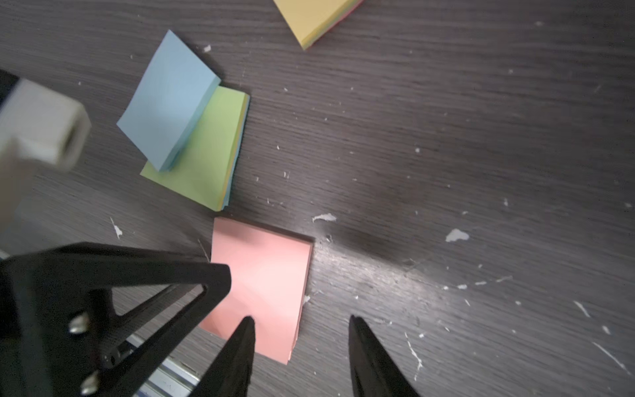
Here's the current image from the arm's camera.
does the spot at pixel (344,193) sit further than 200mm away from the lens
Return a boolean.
False
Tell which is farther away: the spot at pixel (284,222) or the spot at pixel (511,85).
The spot at pixel (284,222).
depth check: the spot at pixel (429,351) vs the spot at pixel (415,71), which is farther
The spot at pixel (429,351).
